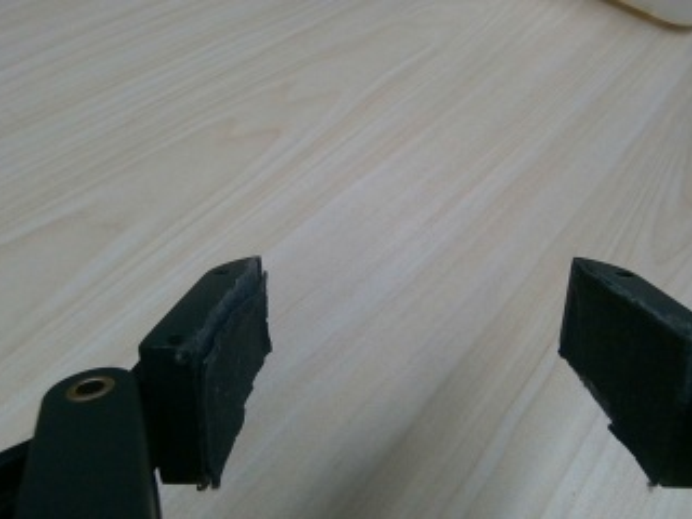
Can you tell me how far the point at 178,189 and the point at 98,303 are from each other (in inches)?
2.29

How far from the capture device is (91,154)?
214mm

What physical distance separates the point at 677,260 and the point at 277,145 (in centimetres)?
18.2

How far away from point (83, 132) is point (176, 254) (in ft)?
0.283

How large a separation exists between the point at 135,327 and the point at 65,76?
6.08 inches

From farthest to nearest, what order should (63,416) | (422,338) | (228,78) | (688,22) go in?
1. (688,22)
2. (228,78)
3. (422,338)
4. (63,416)

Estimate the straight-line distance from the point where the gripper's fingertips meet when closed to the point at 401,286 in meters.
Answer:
0.067

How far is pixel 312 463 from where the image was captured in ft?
0.471

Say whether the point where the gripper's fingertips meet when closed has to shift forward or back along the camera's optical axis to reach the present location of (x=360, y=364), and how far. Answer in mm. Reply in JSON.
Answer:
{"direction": "forward", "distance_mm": 49}

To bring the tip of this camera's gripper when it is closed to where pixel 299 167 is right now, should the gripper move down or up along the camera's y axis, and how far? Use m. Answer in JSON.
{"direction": "up", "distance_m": 0.049}

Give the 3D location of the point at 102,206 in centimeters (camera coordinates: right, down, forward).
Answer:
(-9.9, -2.2, 19.8)

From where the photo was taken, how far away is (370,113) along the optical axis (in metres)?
0.235

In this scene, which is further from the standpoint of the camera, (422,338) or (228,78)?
(228,78)

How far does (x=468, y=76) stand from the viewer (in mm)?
255

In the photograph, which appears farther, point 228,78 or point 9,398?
point 228,78

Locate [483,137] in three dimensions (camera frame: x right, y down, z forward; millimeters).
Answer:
(68, -60, 228)

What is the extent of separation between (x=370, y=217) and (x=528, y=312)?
74mm

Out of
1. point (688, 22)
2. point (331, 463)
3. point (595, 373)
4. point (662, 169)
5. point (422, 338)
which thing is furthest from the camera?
point (688, 22)

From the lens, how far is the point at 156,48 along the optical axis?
26.0 centimetres

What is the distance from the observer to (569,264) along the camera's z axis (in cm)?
18.6

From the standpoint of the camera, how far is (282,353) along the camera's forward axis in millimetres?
163

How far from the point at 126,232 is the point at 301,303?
7.7 cm

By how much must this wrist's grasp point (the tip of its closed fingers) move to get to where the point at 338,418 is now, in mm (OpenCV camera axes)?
(-19, 44, 39)

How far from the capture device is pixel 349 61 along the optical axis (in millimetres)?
259

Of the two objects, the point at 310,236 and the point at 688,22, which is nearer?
the point at 310,236

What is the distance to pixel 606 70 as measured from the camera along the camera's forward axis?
0.263 meters

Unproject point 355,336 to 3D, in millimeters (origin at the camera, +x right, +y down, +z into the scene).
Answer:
(4, 27, 167)
